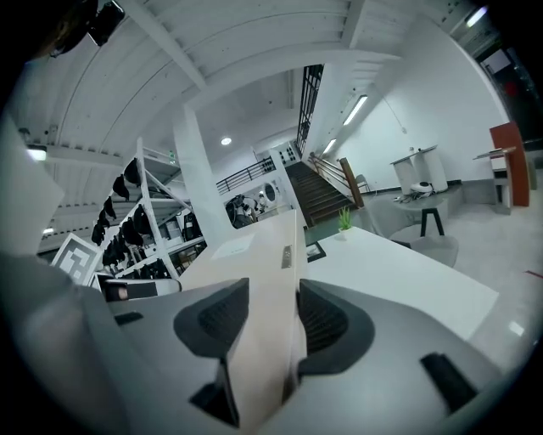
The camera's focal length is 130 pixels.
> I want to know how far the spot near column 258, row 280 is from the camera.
0.116 metres
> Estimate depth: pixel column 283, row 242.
0.150 metres
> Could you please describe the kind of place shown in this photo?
A large indoor workspace with white walls
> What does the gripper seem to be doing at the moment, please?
Possibly reaching toward a tabletop, holding nothing clearly visible
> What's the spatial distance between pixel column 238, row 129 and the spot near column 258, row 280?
7.682 metres
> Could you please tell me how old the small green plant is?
I'm sorry, but the plant's age can't be told from the photo.
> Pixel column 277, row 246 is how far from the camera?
0.148 metres
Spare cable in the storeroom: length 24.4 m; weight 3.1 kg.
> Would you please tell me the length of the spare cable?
24.4 m
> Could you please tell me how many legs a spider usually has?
A spider usually has eight legs.
